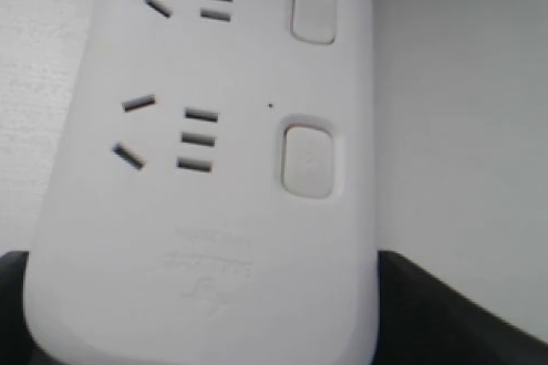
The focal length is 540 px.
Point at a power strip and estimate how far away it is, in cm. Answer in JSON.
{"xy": [204, 258], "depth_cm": 10.8}
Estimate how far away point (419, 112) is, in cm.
16.3
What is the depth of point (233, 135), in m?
0.121
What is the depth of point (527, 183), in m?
0.157
